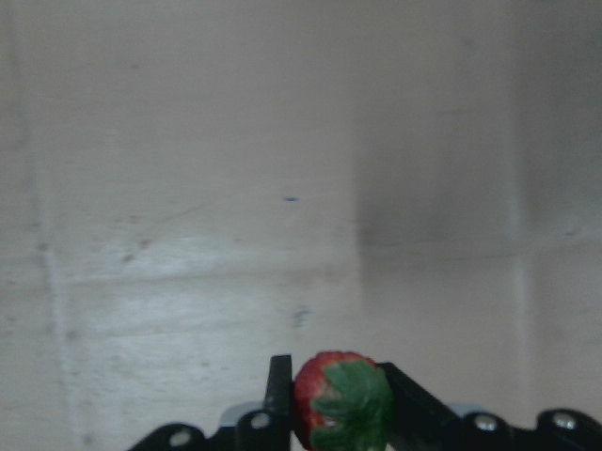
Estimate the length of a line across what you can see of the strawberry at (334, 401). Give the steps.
Real size ≈ 2.9 cm
Endpoints: (294, 401), (393, 401)
Apparent size = 393 - 294 = 99 px
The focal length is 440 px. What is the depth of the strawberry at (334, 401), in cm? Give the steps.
Distance from the camera = focal length · real size / apparent size = 440 · 2.9 / 99 = 12.9 cm
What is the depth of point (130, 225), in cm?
23.1
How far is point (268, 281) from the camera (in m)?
0.231
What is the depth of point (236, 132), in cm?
22.5
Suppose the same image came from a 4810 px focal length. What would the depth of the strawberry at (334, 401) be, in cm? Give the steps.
Distance from the camera = focal length · real size / apparent size = 4810 · 2.9 / 99 = 140.9 cm
